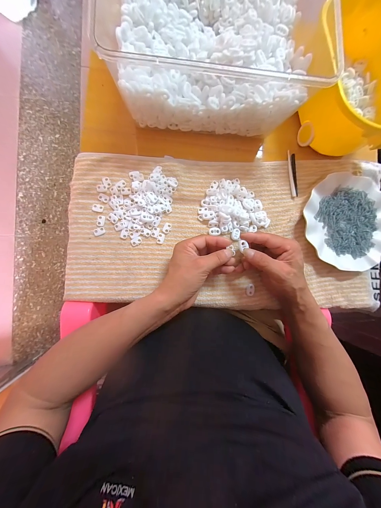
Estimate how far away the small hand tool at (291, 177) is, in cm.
36.5
